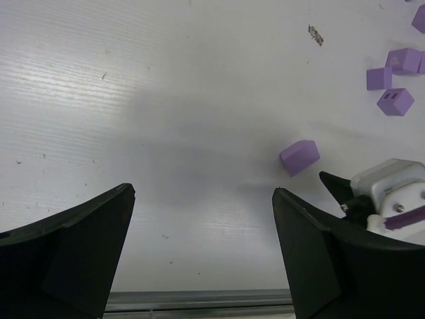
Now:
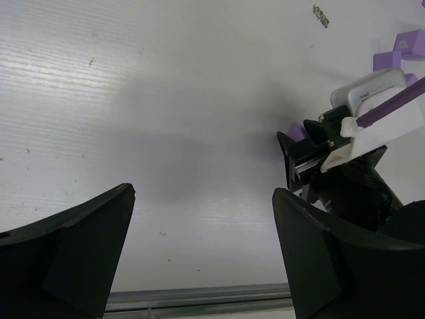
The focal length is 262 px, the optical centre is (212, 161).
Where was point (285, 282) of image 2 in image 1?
[284, 288]
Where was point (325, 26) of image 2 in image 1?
[320, 44]
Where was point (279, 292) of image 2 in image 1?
[278, 298]
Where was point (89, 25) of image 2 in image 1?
[103, 43]
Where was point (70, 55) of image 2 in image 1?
[85, 70]
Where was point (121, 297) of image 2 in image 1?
[124, 297]
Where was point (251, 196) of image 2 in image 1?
[250, 202]
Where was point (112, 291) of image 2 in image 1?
[115, 291]
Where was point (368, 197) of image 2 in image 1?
moved
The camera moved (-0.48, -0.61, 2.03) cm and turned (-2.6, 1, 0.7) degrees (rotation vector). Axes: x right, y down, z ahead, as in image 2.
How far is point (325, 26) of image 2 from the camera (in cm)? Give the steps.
In image 1: (320, 44)
Lens distortion: small
Corrected for the turn = (320, 44) rotated by (2.6, -1, -0.7) degrees = (315, 29)
Disparity in x = 315 - 325 = -10 px
Pixels from centre = 315 - 212 = 103 px
Depth = (focal length * move right - pixels from centre * move ahead) / disparity = (262 * (-0.48) - 103 * 2.03) / (-10) = (-125.76 - 209.09) / (-10) = -334.85 / (-10) = 33.5 cm
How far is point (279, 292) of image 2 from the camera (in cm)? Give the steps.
In image 1: (278, 298)
Lens distortion: small
Corrected for the turn = (278, 298) rotated by (2.6, -1, -0.7) degrees = (273, 282)
Disparity in y = 282 - 292 = -10 px
Pixels from centre = 282 - 161 = 121 px
Depth = (focal length * move down - pixels from centre * move ahead) / disparity = (262 * (-0.61) - 121 * 2.03) / (-10) = (-159.82 - 245.63) / (-10) = -405.45 / (-10) = 40.5 cm
